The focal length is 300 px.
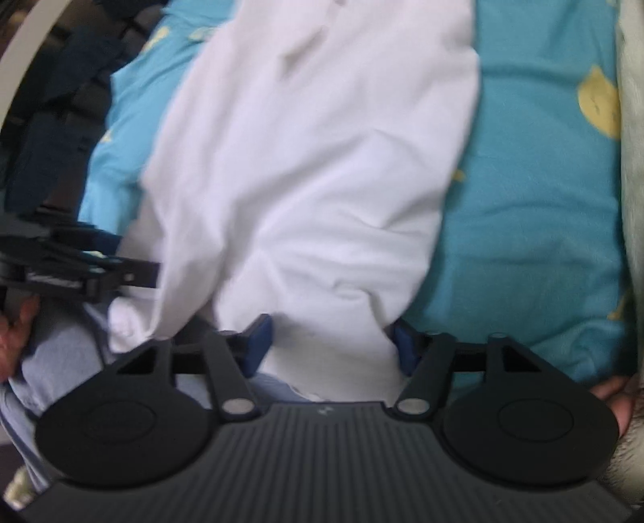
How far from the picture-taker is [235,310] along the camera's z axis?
7.08 inches

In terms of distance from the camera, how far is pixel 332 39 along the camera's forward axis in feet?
0.62

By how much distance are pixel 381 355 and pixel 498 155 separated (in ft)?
0.49

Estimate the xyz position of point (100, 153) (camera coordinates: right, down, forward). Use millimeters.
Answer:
(-313, -133, 311)

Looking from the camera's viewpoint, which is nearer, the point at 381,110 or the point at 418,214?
the point at 418,214

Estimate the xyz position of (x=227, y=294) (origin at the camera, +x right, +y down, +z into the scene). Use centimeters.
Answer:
(-6.5, 2.8, 18.5)

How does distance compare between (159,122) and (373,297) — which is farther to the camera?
(159,122)

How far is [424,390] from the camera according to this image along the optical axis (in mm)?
63

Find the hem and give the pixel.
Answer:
(342, 354)

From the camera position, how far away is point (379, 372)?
137mm

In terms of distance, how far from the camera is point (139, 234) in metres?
0.23

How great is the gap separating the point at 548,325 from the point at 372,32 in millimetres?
240

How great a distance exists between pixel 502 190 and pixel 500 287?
63 millimetres

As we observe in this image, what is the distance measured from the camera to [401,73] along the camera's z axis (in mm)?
167

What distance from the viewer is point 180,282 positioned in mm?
184

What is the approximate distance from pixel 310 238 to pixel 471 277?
0.10 metres

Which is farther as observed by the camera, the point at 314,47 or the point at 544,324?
the point at 314,47

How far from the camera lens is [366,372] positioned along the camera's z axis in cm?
13.8
